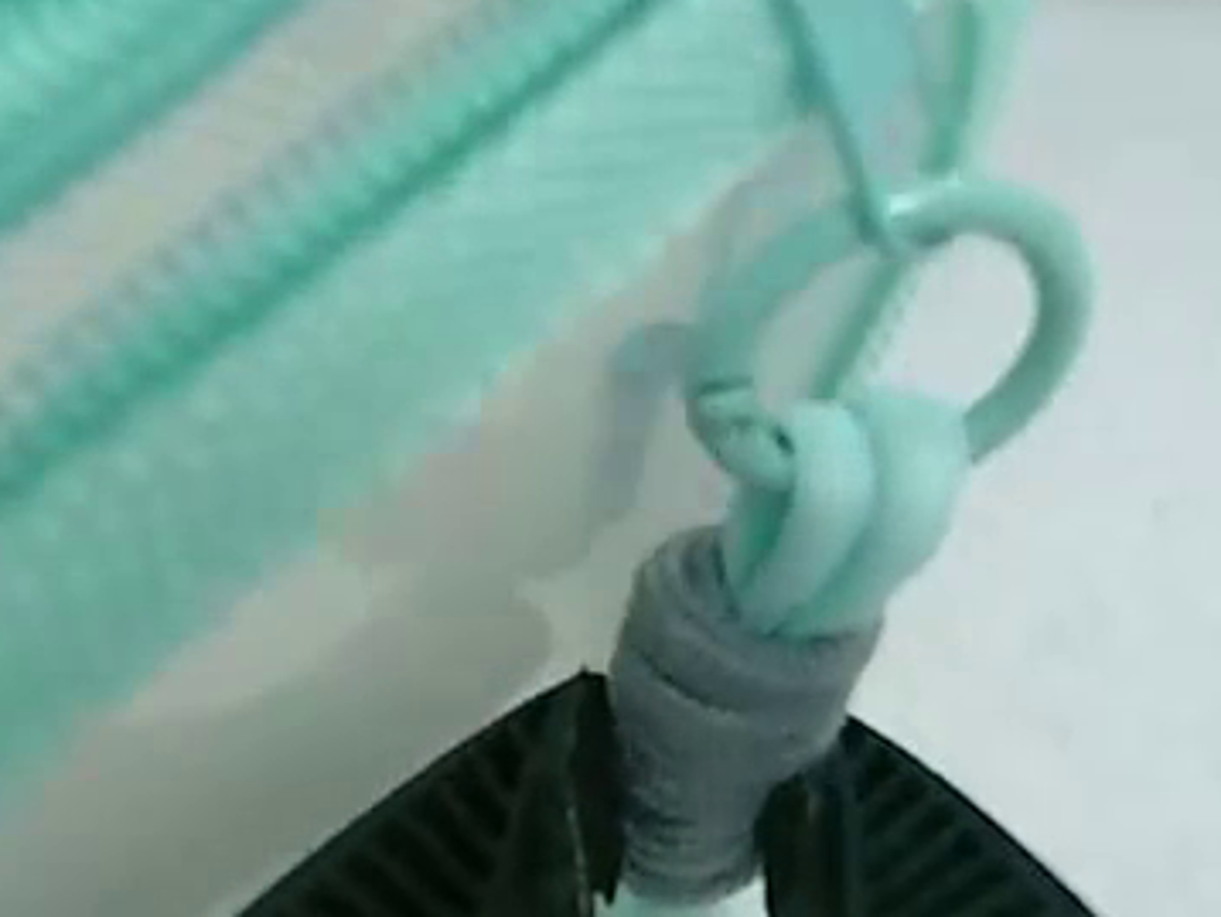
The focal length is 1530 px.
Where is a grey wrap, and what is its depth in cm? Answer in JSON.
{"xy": [724, 710], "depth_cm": 12.8}
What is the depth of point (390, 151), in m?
0.10
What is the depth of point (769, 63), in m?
0.11
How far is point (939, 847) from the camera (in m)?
0.12
